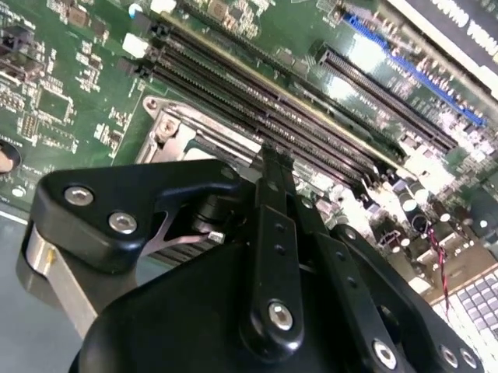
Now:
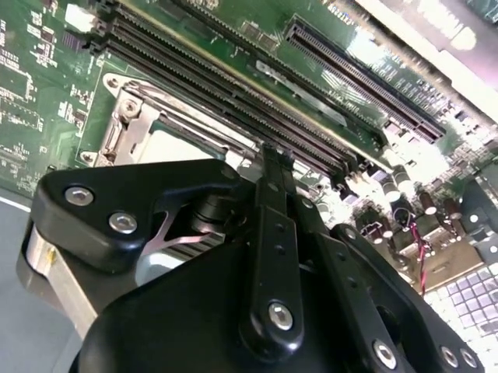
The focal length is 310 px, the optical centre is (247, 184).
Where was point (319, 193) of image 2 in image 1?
[340, 206]
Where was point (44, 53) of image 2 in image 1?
[89, 78]
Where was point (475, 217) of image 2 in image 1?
[485, 223]
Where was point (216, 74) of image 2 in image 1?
[251, 96]
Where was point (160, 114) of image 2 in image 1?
[196, 134]
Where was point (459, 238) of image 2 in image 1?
[472, 242]
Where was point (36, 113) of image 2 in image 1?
[72, 136]
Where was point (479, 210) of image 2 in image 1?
[488, 215]
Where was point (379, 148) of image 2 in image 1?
[401, 159]
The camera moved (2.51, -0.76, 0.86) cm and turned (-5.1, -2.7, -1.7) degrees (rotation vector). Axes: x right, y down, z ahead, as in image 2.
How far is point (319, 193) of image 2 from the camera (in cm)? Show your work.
Same point in image 1: (340, 206)
Lens distortion: small
With the camera's turn undone = (340, 206) rotated by (5.1, 2.7, 1.7) degrees = (356, 181)
Shift in x = 356 - 319 = 37 px
Pixels from centre = 356 - 247 = 109 px
Depth = (focal length * move right - pixels from centre * move ahead) / shift = (310 * 2.51 - 109 * 0.86) / 37 = (778.1 - 93.74) / 37 = 684.36 / 37 = 18.5 cm
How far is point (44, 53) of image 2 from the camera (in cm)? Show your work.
Same point in image 1: (89, 78)
Lens distortion: small
With the camera's turn undone = (89, 78) rotated by (5.1, 2.7, 1.7) degrees = (105, 44)
Shift in x = 105 - 44 = 61 px
Pixels from centre = 105 - 247 = -142 px
Depth = (focal length * move right - pixels from centre * move ahead) / shift = (310 * 2.51 - (-142) * 0.86) / 61 = (778.1 - (-122.12)) / 61 = 900.22 / 61 = 14.8 cm
